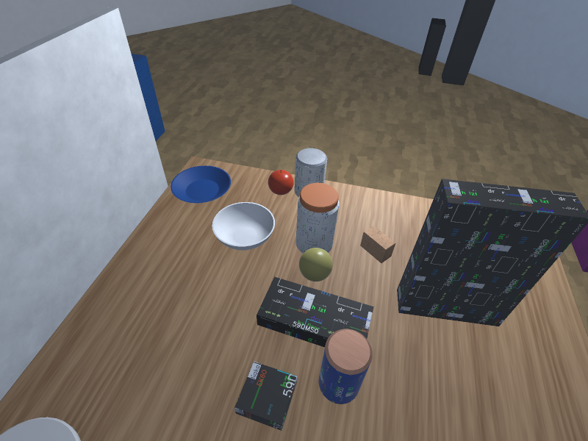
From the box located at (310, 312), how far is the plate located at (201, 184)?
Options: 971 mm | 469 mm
469 mm
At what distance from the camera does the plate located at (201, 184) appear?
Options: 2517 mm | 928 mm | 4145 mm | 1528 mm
928 mm
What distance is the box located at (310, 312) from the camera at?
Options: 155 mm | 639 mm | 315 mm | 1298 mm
639 mm
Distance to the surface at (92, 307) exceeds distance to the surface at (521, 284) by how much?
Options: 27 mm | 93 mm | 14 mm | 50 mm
93 mm
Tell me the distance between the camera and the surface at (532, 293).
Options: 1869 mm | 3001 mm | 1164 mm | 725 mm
725 mm
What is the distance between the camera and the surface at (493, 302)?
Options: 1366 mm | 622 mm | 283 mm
622 mm
